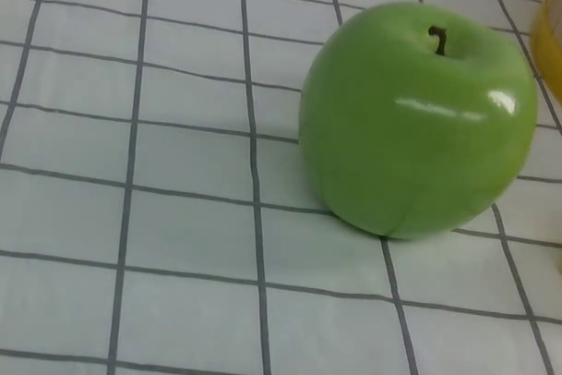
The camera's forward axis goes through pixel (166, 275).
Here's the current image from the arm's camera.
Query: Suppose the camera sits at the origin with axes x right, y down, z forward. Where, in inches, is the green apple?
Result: (3.1, -2.3, 10.3)
